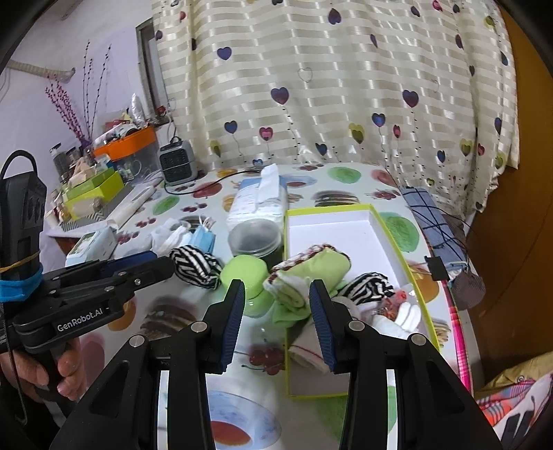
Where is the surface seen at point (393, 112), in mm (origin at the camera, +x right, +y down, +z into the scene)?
(391, -395, 543)

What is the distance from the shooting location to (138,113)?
2.214 feet

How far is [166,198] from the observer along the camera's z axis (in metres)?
0.559

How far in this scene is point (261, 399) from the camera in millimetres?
161

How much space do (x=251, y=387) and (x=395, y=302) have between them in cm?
17.2

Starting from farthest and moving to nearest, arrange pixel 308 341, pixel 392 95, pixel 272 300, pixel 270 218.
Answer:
pixel 392 95 → pixel 270 218 → pixel 272 300 → pixel 308 341

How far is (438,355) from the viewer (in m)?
0.052

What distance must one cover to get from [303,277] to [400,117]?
0.692m

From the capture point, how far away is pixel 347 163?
56.3cm

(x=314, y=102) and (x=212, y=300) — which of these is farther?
(x=314, y=102)

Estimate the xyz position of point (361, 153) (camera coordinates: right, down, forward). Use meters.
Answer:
(0.305, -0.278, 0.670)

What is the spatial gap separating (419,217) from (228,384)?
2.297 ft

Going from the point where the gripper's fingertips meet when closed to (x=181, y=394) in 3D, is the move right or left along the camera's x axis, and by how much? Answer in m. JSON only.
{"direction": "left", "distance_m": 0.029}

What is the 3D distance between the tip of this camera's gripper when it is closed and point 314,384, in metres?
0.112

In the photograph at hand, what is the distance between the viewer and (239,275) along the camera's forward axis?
0.722 feet

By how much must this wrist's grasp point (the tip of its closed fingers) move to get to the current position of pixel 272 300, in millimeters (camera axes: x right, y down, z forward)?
(-5, 45, 115)

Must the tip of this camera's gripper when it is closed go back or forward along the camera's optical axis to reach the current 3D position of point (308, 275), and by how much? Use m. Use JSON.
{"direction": "forward", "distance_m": 0.075}

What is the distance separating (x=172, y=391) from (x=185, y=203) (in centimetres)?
52.1

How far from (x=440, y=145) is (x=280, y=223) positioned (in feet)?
2.360

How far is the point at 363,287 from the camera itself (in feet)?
0.658

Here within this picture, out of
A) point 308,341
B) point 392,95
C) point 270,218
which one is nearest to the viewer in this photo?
point 308,341

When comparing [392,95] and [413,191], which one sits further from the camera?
[413,191]

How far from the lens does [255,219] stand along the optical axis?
0.298m

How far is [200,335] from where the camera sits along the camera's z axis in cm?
7.2

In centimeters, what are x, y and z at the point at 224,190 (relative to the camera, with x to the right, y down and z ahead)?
(-13.0, -10.8, 53.1)

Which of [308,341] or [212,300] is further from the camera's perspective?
[212,300]

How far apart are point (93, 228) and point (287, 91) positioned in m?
0.792
